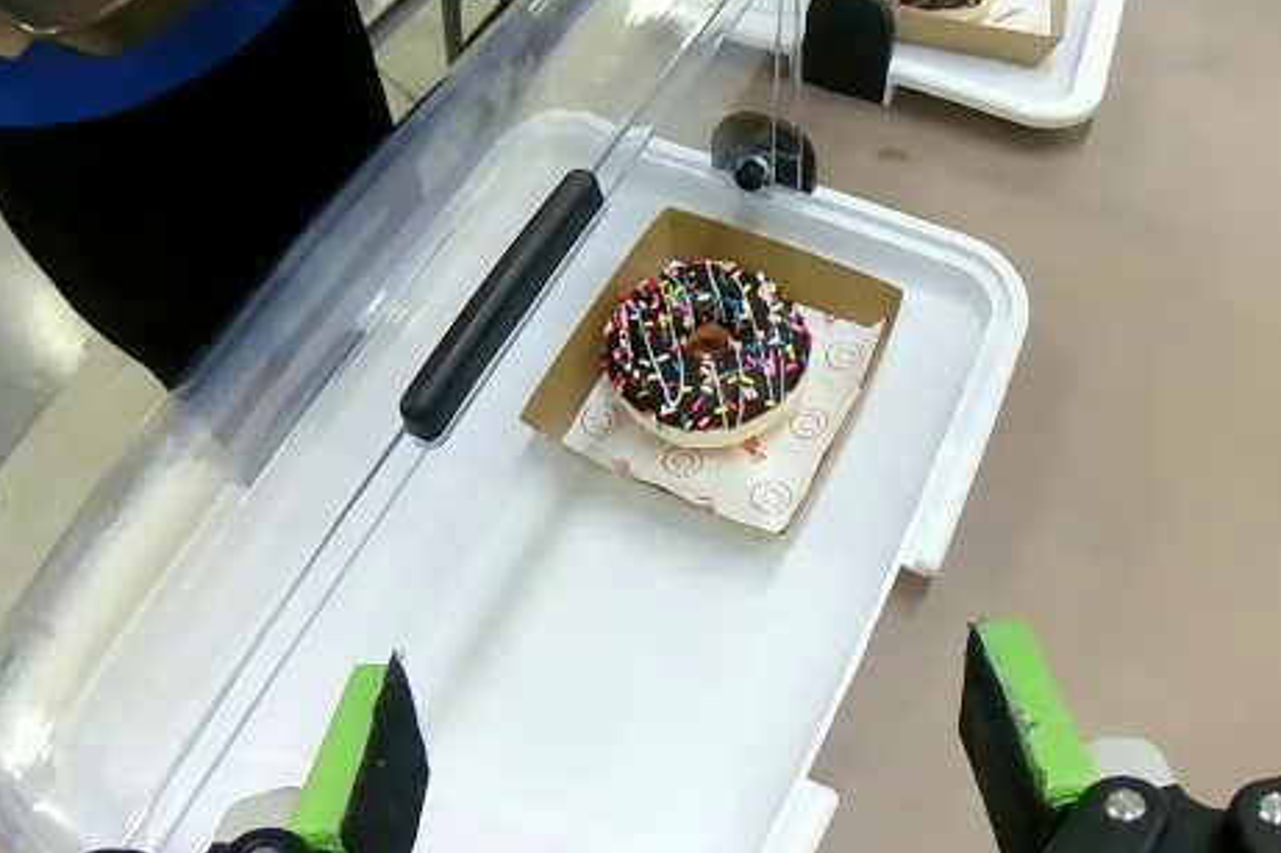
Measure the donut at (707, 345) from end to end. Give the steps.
Physical size: about 9.2 cm
Opposite edges: (604, 352), (810, 352)
Size in pixels = 810 - 604 = 206 px
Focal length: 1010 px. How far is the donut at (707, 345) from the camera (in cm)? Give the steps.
Depth = focal length * physical size / size in pixels = 1010 * 9.2 / 206 = 45.1 cm
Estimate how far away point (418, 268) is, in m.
0.30
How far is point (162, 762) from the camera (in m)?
0.22
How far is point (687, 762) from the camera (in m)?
0.38
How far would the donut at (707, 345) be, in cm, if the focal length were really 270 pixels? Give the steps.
Depth = focal length * physical size / size in pixels = 270 * 9.2 / 206 = 12.1 cm
